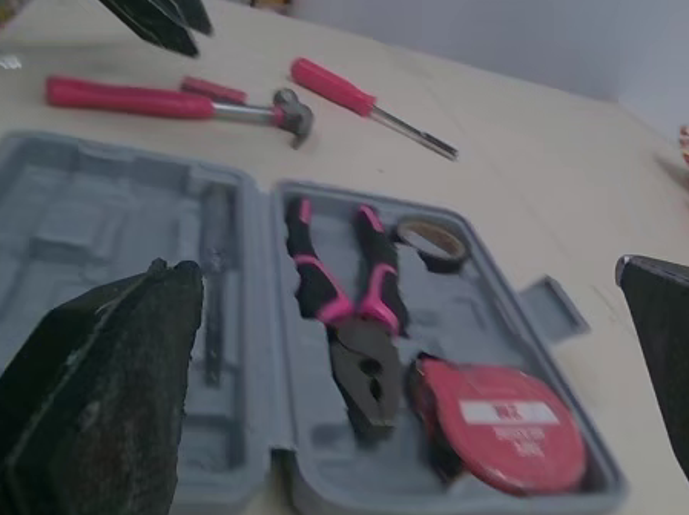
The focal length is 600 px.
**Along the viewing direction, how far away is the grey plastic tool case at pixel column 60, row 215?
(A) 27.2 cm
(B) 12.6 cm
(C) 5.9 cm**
(A) 27.2 cm

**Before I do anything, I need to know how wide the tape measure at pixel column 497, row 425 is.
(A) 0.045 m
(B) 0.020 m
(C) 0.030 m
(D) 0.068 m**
(D) 0.068 m

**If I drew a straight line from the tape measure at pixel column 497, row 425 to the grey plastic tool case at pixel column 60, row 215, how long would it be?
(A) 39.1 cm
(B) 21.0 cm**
(B) 21.0 cm

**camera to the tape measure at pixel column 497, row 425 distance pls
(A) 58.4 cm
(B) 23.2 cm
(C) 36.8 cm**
(B) 23.2 cm

